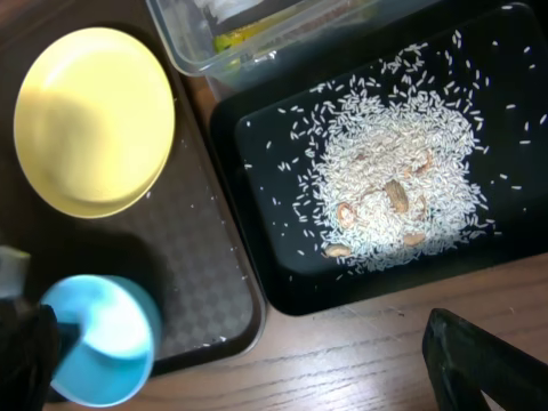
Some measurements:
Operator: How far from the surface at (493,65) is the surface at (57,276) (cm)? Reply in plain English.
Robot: The vector from the surface at (57,276) to the surface at (493,65) has a length of 45.0 centimeters.
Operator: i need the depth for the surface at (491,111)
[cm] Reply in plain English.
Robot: The surface at (491,111) appears at a camera distance of 30.0 centimeters.
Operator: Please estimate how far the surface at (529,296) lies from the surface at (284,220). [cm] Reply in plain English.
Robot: Measured point to point, the surface at (529,296) and the surface at (284,220) are 19.6 centimeters apart.
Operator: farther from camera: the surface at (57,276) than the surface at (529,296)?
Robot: Yes.
